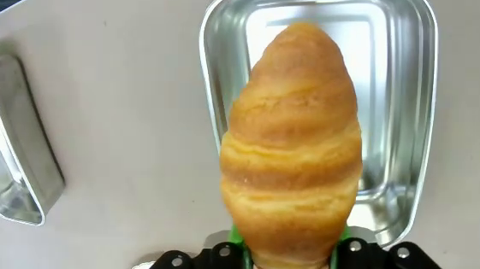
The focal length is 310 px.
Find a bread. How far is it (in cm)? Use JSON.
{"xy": [292, 147], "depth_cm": 9.8}
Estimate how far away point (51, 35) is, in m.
0.212
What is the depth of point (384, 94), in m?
0.210
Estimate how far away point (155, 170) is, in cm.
26.0
